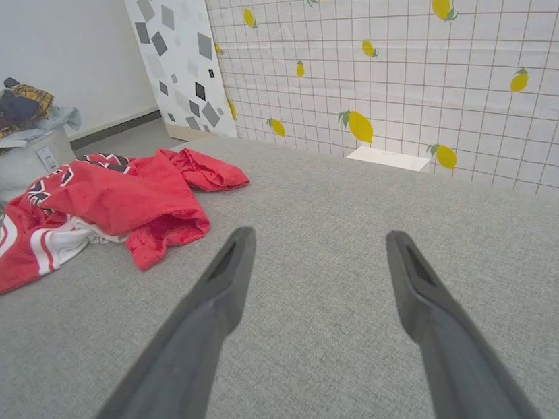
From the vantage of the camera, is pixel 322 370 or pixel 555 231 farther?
pixel 555 231

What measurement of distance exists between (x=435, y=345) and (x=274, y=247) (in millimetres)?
221

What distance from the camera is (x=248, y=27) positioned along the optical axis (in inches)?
40.87

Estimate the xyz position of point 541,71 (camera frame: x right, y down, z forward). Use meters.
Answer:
(0.522, -0.277, 0.605)

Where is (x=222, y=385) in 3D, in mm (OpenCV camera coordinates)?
(-33, 102, 194)

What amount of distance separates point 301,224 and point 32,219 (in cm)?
29.1

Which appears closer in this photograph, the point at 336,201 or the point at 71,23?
the point at 336,201

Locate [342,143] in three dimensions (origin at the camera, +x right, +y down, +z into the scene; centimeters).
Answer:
(19.8, -20.6, 102.5)

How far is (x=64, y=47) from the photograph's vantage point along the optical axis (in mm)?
1624

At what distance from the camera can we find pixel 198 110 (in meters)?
1.433

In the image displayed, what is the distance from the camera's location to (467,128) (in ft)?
2.471

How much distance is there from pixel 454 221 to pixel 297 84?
845 mm

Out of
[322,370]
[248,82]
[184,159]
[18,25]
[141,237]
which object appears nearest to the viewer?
[322,370]

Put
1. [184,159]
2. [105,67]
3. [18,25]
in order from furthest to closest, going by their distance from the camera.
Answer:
[105,67] → [18,25] → [184,159]

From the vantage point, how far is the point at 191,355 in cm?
6.9

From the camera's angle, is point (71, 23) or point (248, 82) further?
point (71, 23)

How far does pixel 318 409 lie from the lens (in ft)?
0.564

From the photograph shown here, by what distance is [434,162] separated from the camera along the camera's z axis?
2.795 feet

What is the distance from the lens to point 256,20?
3.296 feet

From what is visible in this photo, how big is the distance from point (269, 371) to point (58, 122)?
4.727 feet

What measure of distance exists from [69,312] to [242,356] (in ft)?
0.518

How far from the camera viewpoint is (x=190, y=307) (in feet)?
0.256

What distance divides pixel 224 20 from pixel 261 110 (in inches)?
11.98
